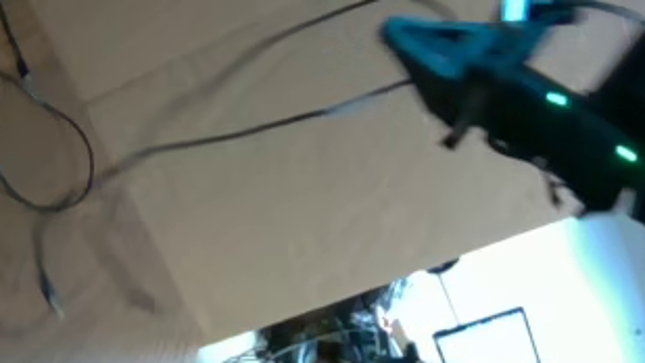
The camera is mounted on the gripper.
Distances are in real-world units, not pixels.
Prompt: How far would I have to move to get from the spot at pixel <474, 347> to the spot at pixel <399, 218> in a straight line?
Response: 207.3 centimetres

Prompt: Can you estimate how far the spot at pixel <393, 119> is from the spot at pixel <604, 349>?
Response: 275.1 centimetres

Prompt: Estimate how far from the lens the spot at pixel <393, 119> is.
Response: 91.8 centimetres

